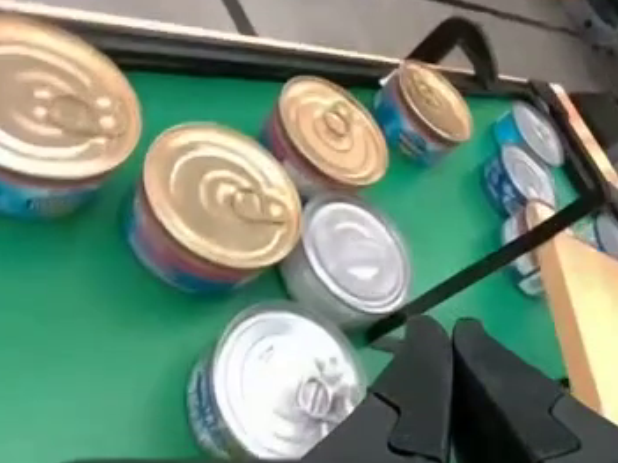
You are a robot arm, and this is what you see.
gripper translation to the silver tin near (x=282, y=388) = left 6.3 centimetres, down 10.0 centimetres, forward 13.8 centimetres
